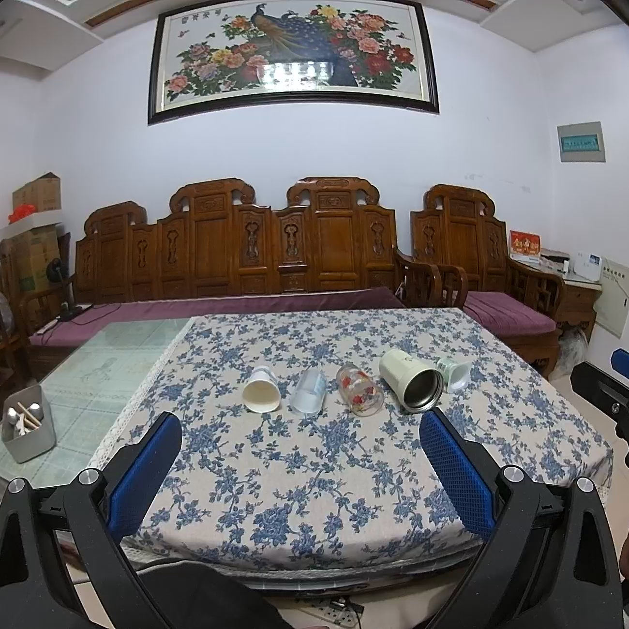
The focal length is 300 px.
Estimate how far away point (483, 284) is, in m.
1.619
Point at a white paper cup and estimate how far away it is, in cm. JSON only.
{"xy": [260, 392], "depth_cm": 53.5}
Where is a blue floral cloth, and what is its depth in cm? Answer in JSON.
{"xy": [338, 492], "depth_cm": 37.1}
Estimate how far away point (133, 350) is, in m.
0.803
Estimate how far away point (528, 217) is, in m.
1.524
